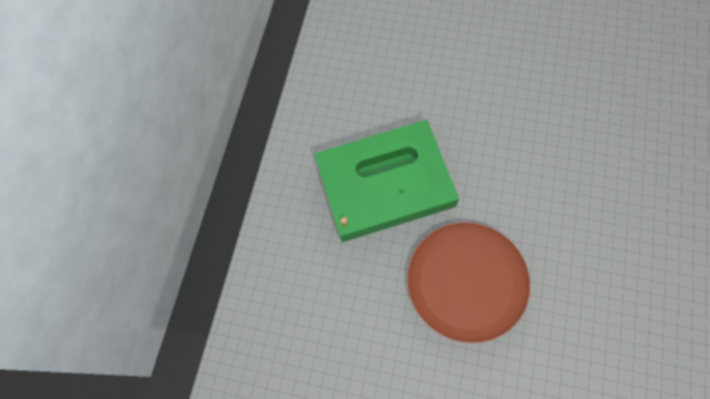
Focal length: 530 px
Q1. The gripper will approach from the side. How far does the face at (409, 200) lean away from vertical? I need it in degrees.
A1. Approx. 90°.

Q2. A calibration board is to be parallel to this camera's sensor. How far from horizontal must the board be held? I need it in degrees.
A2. Approx. 20°.

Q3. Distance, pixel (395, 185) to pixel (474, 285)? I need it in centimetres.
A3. Approx. 16.3 cm.

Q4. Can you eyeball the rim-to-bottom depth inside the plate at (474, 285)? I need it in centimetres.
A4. Approx. 1.3 cm.

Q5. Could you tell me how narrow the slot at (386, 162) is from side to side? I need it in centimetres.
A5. Approx. 2.5 cm.

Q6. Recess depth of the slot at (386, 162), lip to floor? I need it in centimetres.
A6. Approx. 2.4 cm.

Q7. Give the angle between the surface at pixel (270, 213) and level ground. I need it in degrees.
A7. Approx. 0°.

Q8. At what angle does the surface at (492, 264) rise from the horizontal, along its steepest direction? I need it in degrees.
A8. Approx. 0°.

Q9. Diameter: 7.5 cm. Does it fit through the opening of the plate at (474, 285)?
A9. Yes.

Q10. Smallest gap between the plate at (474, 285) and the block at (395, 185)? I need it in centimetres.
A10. Approx. 2.4 cm.

